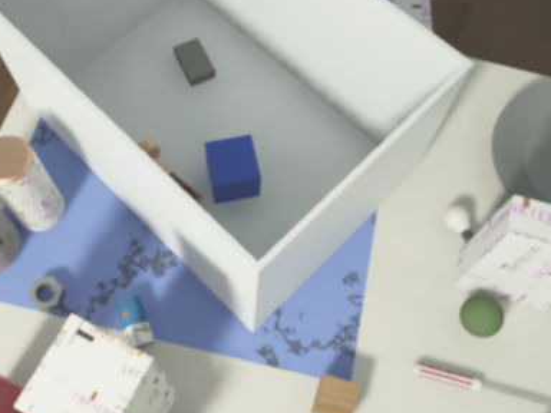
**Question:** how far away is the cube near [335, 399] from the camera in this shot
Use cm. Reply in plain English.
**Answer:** From the viewpoint of this photo, the cube near [335, 399] is 65 cm away.

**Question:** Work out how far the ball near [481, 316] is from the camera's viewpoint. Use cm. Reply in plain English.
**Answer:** The ball near [481, 316] sits 69 cm from the camera.

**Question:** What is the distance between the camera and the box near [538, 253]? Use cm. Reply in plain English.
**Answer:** The z-distance from the camera to the box near [538, 253] is 61 cm.

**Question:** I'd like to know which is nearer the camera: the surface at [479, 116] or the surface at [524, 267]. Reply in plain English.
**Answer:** Checking the surface at [479, 116] against the surface at [524, 267], the one with less depth is the surface at [524, 267].

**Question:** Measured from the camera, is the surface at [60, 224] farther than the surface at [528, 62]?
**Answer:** no

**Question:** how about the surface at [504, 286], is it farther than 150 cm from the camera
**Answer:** no

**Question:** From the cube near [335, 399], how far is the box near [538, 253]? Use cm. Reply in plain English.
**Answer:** From the cube near [335, 399] to the box near [538, 253] it is 23 cm.

